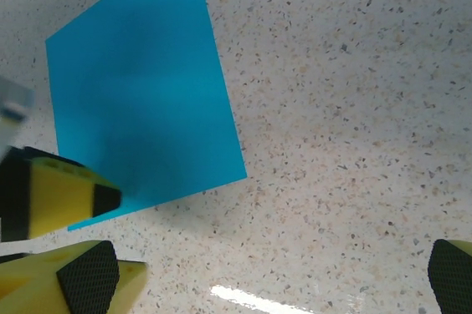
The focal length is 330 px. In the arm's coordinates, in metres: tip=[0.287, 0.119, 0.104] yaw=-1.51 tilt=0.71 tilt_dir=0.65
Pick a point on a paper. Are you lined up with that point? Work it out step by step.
Paper: pixel (143, 111)
Going straight down, the gripper lands at: (350, 215)
Gap right in the picture: about -0.158 m
Gap up in the picture: about 0.073 m
Picture right, in the arm's axes = (cos(yaw), sin(yaw)) = (cos(-1.51), sin(-1.51)) = (0.061, -0.998)
Picture up, in the arm's axes = (-sin(yaw), cos(yaw)) = (0.998, 0.061)
Move = gap right * picture right + gap up * picture up = -0.158 * (0.061, -0.998) + 0.073 * (0.998, 0.061) = (0.063, 0.162) m
New position = tip + move = (0.287, 0.119) + (0.063, 0.162) = (0.350, 0.281) m
Distance to move = sqrt(0.063^2 + 0.162^2) = 0.174 m
Lined up (within 0.02 m)? 0.174 >= 0.02, so no
